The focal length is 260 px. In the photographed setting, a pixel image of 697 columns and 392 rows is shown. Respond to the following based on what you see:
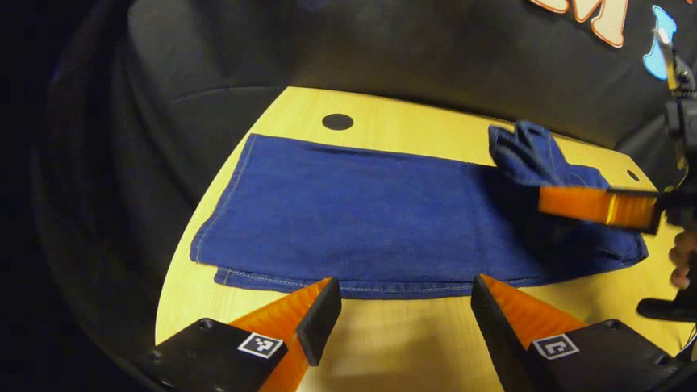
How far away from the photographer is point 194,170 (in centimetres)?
61.0

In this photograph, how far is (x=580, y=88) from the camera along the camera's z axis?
1.147ft

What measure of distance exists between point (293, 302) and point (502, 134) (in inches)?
11.64

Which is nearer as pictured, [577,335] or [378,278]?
[577,335]

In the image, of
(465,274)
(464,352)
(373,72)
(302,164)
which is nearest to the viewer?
(464,352)

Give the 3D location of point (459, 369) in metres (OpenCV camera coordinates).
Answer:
(0.082, 0.176, 0.163)

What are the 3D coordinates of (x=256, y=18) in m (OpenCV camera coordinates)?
(-0.200, -0.360, 0.352)

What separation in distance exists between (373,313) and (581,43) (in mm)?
625

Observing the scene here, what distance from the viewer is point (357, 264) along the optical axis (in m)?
0.24

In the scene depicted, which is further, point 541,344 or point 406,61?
point 406,61

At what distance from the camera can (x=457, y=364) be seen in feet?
0.55

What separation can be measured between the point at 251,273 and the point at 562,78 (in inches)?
25.64

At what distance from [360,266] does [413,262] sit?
0.174 ft

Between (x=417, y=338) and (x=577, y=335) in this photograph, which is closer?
(x=577, y=335)

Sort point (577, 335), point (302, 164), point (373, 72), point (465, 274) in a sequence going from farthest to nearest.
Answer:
1. point (373, 72)
2. point (302, 164)
3. point (465, 274)
4. point (577, 335)

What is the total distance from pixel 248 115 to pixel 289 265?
0.44 meters

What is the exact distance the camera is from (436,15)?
312mm

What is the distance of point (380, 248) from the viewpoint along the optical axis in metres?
0.25

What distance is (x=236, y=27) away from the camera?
365 mm

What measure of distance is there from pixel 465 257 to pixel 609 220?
0.15m

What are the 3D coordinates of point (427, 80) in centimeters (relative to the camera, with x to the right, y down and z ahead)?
(14.2, -25.3, 43.1)

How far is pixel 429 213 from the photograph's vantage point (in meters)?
0.29

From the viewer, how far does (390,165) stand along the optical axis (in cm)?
33.9
